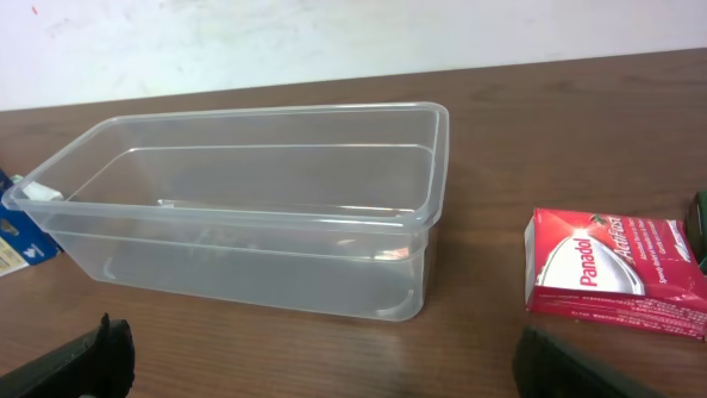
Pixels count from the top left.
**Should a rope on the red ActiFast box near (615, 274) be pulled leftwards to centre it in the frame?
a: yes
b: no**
a

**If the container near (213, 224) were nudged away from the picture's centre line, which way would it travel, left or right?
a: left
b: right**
a

